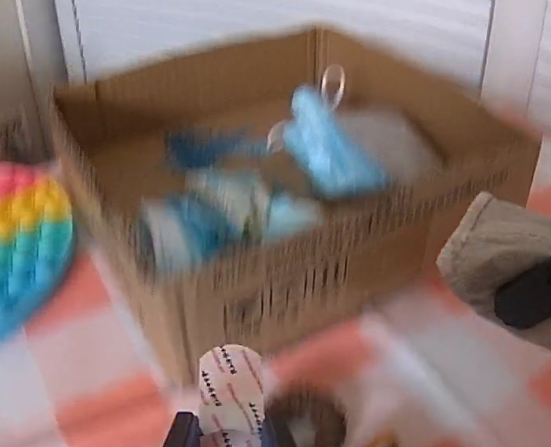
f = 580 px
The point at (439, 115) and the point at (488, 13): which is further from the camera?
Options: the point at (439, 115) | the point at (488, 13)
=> the point at (488, 13)
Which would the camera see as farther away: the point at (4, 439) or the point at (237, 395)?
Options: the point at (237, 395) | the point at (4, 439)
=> the point at (4, 439)
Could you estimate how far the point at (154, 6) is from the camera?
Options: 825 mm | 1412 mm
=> 825 mm
